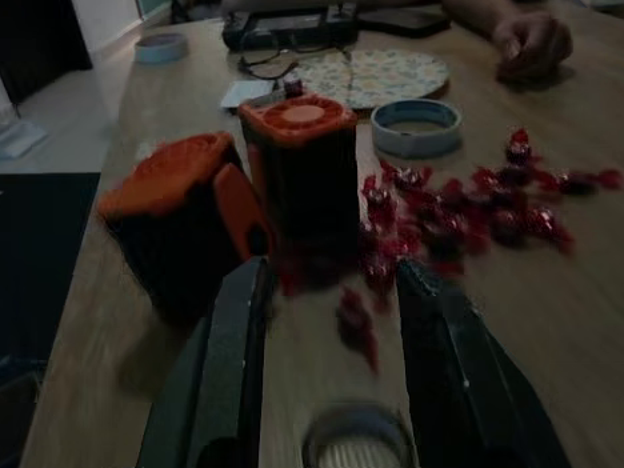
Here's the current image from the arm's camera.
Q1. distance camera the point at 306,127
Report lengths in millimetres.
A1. It's roughly 296 millimetres from the lens.

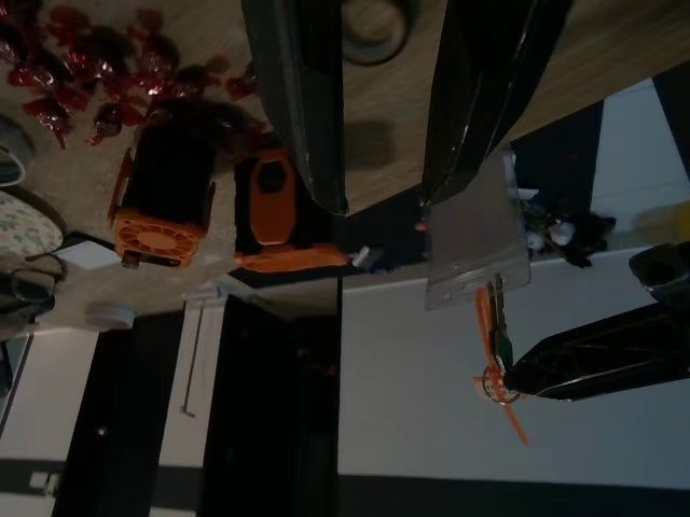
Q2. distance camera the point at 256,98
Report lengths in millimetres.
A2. It's roughly 298 millimetres from the lens.

